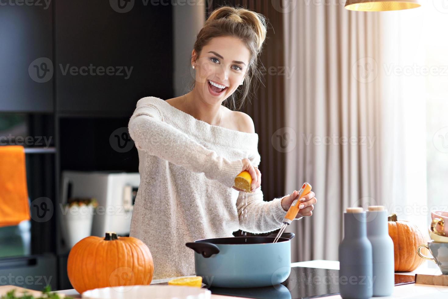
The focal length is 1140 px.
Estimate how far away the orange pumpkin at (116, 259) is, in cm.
266.9
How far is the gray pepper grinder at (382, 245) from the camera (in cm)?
261.0
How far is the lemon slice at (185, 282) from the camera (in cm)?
263.0
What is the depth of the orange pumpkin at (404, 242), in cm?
305.8
